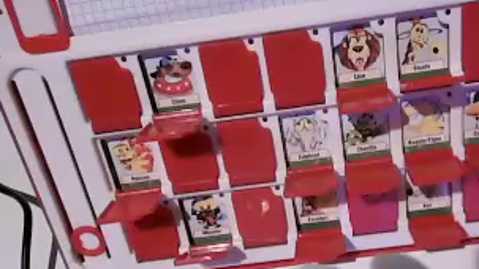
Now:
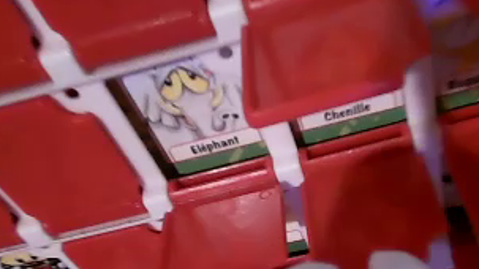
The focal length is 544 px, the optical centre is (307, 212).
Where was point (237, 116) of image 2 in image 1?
[321, 142]
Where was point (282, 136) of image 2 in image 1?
[339, 155]
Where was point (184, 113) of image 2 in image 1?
[300, 138]
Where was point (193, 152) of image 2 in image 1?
[299, 158]
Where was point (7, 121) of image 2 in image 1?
[238, 125]
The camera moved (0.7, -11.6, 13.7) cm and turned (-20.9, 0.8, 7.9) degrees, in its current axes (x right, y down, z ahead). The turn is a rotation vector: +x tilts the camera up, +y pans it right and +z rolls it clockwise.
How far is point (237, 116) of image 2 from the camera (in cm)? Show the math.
Same point in image 1: (321, 142)
Lens distortion: small
Corrected for the turn = (321, 142) rotated by (20.9, -0.8, -7.9) degrees = (289, -80)
Disparity in y = -80 - 116 = -196 px
Pixels from centre = -80 - 212 = -292 px
Depth = (focal length * move down - pixels from centre * move ahead) / disparity = (544 * (-11.6) - (-292) * 13.7) / (-196) = (-6310.4 - (-4000.4)) / (-196) = -2310 / (-196) = 11.8 cm
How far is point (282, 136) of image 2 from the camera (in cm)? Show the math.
Same point in image 1: (339, 155)
Lens distortion: small
Corrected for the turn = (339, 155) rotated by (20.9, -0.8, -7.9) degrees = (311, -67)
Disparity in y = -67 - 136 = -203 px
Pixels from centre = -67 - 212 = -279 px
Depth = (focal length * move down - pixels from centre * move ahead) / disparity = (544 * (-11.6) - (-279) * 13.7) / (-203) = (-6310.4 - (-3822.3)) / (-203) = -2488.1 / (-203) = 12.3 cm
